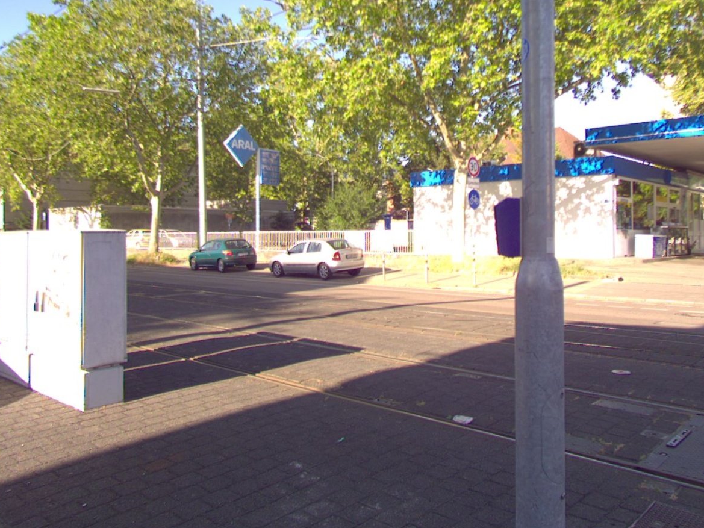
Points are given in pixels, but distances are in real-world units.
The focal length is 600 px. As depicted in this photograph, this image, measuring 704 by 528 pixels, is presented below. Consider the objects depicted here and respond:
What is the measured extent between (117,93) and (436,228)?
15.7m

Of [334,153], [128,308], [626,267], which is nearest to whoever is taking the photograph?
[128,308]

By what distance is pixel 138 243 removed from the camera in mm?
39654

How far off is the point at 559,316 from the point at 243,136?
23842 mm

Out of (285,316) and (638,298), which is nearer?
(285,316)

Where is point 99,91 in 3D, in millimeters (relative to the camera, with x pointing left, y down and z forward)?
(11194, -7449, 26801)

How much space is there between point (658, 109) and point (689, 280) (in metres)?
49.6

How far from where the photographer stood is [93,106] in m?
32.1

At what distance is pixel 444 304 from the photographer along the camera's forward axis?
482 inches

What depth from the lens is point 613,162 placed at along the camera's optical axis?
2204 cm

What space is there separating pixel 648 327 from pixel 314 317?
5.15 meters

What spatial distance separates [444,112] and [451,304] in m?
10.9

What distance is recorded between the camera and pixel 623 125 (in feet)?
70.7

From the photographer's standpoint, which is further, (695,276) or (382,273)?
(382,273)

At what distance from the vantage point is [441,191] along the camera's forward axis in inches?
1091

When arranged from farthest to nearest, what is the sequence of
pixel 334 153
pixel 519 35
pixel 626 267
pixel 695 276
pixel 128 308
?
pixel 334 153 → pixel 626 267 → pixel 695 276 → pixel 128 308 → pixel 519 35

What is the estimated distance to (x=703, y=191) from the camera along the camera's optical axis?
103 ft

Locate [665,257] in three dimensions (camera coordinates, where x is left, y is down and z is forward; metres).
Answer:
(-12.63, -0.26, 23.68)

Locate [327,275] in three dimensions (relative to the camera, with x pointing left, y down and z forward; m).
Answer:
(0.85, 0.37, 21.32)

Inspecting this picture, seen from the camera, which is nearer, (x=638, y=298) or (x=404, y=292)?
(x=638, y=298)

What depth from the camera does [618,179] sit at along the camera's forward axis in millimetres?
22225

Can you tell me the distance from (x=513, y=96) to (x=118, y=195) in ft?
204

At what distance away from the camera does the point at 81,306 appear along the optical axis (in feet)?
15.6
